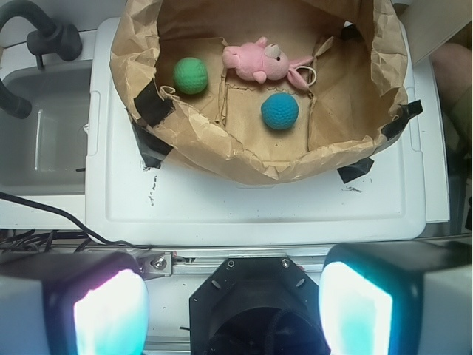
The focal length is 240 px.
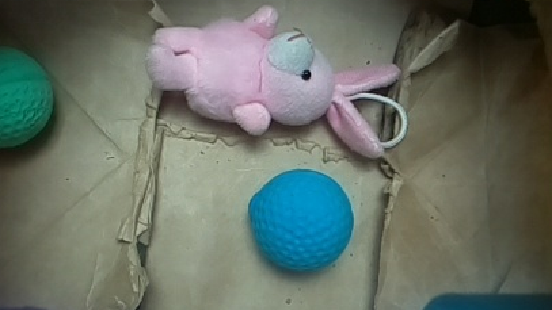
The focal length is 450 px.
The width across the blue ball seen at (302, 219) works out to 4.2 cm.
